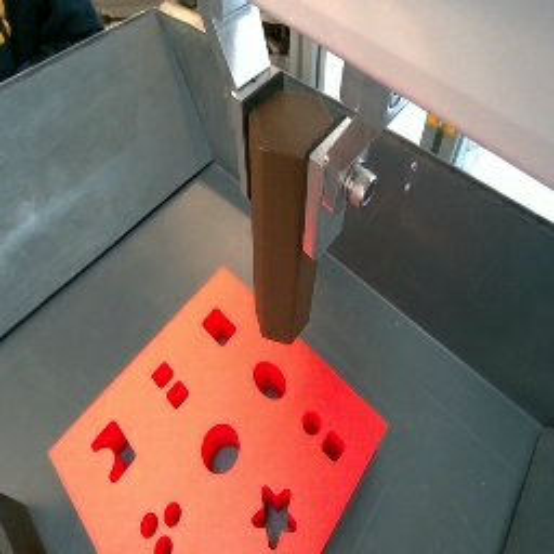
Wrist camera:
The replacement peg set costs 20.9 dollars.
From the camera's viewpoint, is the spot at pixel (169, 282) closer in than the peg at (282, 239)? (Y/N)
=> N
Estimate how far the spot at pixel (327, 85) lies from the spot at pixel (381, 280) in the physical scene. A rough figure will do.
=> 0.42 m
Length of the straight line joining the peg at (282, 239) and the spot at pixel (169, 282)? A rough figure will do.
=> 0.36 m
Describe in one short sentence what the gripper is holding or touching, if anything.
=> The gripper is holding a long brown prism-shaped peg.
Let me check the distance from the spot at pixel (76, 477) to the spot at pixel (520, 317). A rough figure will do.
=> 0.43 m
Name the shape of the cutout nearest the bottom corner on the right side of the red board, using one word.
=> Star
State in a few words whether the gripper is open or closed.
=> Closed around an object
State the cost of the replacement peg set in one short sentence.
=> The replacement peg set costs 20.9 dollars.
